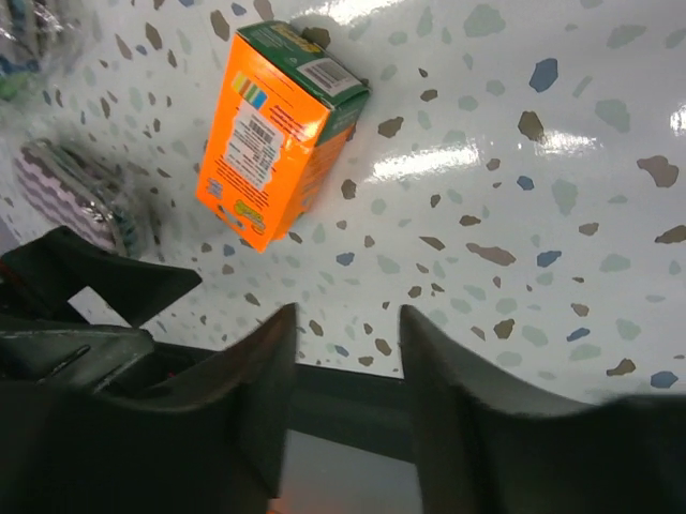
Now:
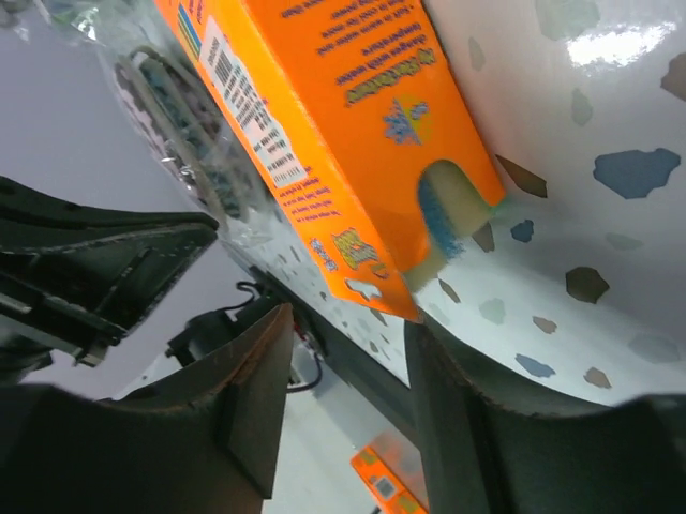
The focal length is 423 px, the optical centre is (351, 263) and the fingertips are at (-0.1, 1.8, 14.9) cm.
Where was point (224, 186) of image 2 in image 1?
[125, 224]
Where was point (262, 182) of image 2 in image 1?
[152, 224]
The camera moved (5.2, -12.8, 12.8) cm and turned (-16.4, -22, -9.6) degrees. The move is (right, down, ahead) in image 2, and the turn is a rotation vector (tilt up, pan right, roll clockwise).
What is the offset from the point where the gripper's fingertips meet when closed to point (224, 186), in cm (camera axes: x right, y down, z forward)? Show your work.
Same point in image 1: (125, 224)
Lens distortion: small
Corrected for the turn = (125, 224) rotated by (16.4, 22, 9.6) degrees = (316, 83)
Shift in y = 83 - 186 = -103 px
Pixels from centre = 83 - 263 = -180 px
Depth = (focal length * move down - pixels from centre * move ahead) / shift = (423 * (-12.8) - (-180) * 12.8) / (-103) = (-5414.4 - (-2304)) / (-103) = -3110.4 / (-103) = 30.2 cm
Right of the camera = (x - centre x) * depth / focal length = (224 - 351) * 30.2 / 423 = -9.1 cm
Down from the camera = (y - centre y) * depth / focal length = (186 - 263) * 30.2 / 423 = -5.5 cm
Offset = (right, down, depth) - fingertips = (-9.1, -5.5, 30.2) - (-0.1, 1.8, 14.9) = (-9.0, -7.3, 15.3) cm
Between the fingers? no
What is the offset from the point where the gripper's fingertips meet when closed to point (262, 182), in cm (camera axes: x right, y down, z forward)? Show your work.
Same point in image 1: (152, 224)
Lens distortion: small
Corrected for the turn = (152, 224) rotated by (16.4, 22, 9.6) degrees = (339, 85)
Shift in y = 85 - 182 = -97 px
Pixels from centre = 85 - 263 = -178 px
Depth = (focal length * move down - pixels from centre * move ahead) / shift = (423 * (-12.8) - (-178) * 12.8) / (-97) = (-5414.4 - (-2278.4)) / (-97) = -3136 / (-97) = 32.3 cm
Right of the camera = (x - centre x) * depth / focal length = (262 - 351) * 32.3 / 423 = -6.8 cm
Down from the camera = (y - centre y) * depth / focal length = (182 - 263) * 32.3 / 423 = -6.2 cm
Offset = (right, down, depth) - fingertips = (-6.8, -6.2, 32.3) - (-0.1, 1.8, 14.9) = (-6.7, -8.0, 17.4) cm
Between the fingers? no
